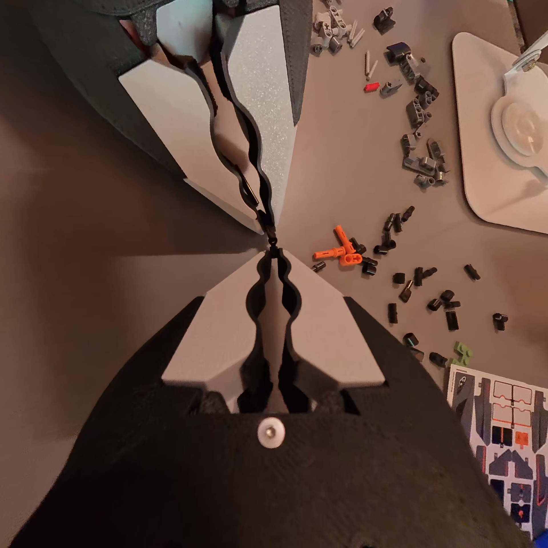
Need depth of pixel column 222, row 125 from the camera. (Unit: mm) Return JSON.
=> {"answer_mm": 169}
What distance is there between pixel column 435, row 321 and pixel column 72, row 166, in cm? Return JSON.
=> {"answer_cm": 28.6}
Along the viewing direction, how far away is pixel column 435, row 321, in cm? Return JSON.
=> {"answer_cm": 19.7}
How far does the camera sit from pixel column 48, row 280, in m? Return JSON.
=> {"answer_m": 0.127}
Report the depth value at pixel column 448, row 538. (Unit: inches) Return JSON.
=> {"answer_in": 1.5}
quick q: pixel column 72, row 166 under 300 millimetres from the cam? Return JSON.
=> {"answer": true}
